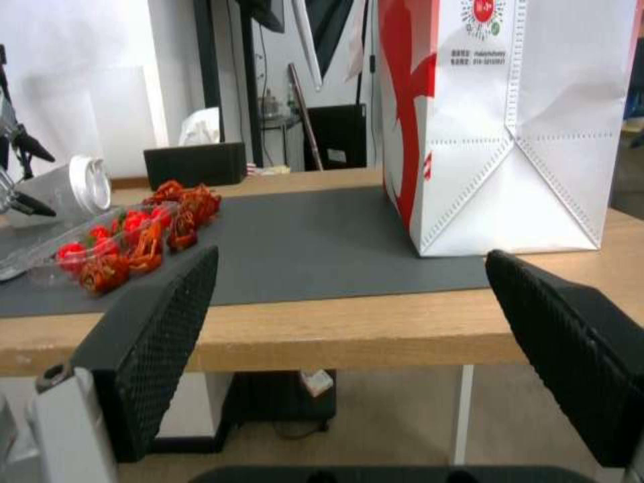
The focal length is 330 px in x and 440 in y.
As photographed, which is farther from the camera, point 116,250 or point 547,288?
point 116,250

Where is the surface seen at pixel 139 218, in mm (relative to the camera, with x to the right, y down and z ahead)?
(-272, -23, 480)

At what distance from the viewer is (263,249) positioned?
0.425m

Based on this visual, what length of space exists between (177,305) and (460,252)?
326 mm

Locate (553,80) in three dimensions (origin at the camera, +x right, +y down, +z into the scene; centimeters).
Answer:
(22.7, -11.7, 31.8)

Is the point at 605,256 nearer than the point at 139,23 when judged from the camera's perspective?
Yes

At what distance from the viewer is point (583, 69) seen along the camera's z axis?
311mm

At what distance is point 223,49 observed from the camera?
1123mm

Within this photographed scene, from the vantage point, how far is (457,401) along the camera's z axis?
1010 millimetres

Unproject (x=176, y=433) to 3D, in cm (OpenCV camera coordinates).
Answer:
(-54.1, 54.0, 119.4)

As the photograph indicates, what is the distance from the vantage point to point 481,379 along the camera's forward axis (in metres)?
1.372

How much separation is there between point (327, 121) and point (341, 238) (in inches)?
99.05

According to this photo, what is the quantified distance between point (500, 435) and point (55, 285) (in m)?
1.314

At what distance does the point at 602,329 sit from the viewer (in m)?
0.076

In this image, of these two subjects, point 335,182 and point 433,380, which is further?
point 433,380

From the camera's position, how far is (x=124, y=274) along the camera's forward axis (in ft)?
1.206

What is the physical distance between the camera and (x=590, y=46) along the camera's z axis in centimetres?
30.6

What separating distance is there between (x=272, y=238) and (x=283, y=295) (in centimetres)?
15.1

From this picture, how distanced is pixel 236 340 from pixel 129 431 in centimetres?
19.0

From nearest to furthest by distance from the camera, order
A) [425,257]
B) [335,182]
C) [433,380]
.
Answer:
[425,257] < [335,182] < [433,380]

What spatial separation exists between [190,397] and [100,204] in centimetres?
72.7

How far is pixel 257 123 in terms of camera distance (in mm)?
1530

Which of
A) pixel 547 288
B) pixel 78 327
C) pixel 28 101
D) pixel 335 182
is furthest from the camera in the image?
pixel 28 101
